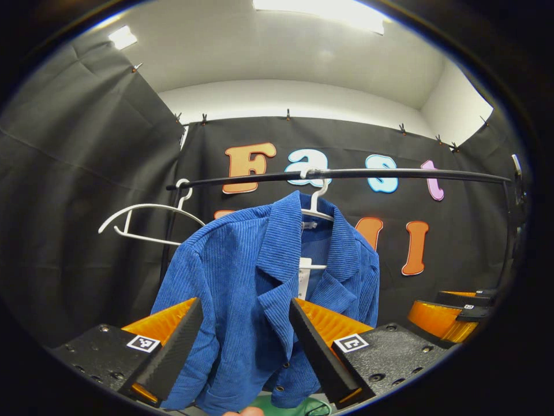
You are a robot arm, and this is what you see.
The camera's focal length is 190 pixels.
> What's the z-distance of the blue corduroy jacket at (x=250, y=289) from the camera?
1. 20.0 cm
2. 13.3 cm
1
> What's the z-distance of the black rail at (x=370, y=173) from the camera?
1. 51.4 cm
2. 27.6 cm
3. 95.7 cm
2
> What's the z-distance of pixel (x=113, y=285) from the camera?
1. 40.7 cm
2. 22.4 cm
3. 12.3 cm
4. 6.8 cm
1
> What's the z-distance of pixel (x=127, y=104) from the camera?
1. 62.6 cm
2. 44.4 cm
2
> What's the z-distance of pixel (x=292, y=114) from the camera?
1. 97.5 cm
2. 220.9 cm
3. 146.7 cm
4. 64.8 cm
1
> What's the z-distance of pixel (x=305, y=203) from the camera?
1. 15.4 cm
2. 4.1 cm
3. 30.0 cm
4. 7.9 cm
3
